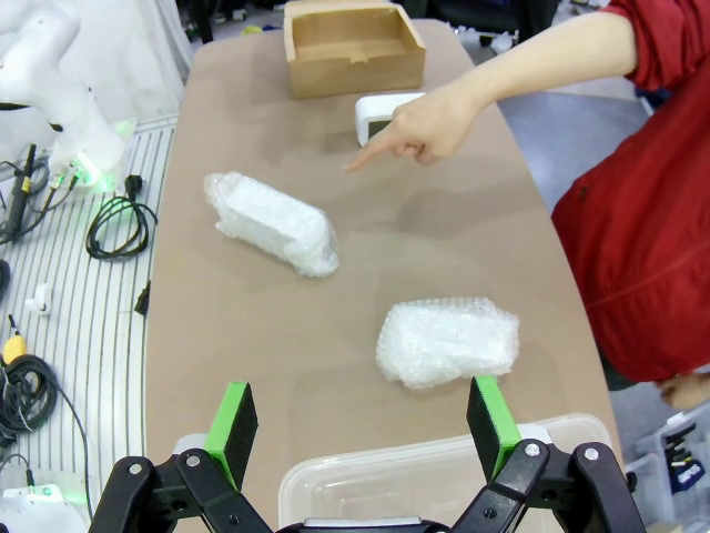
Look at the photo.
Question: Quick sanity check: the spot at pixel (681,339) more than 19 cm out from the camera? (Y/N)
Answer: Y

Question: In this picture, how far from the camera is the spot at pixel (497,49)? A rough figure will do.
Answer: The depth is 226 cm.

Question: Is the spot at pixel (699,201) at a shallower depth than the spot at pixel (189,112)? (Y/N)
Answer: Y

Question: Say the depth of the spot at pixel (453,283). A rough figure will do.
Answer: Its depth is about 52 cm.

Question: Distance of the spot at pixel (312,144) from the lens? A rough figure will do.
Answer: Its depth is about 64 cm.

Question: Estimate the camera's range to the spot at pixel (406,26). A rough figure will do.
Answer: Roughly 67 cm.

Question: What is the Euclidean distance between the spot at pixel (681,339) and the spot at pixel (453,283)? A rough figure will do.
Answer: Estimated: 36 cm.

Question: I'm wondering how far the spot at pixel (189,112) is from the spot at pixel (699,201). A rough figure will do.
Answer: approx 85 cm

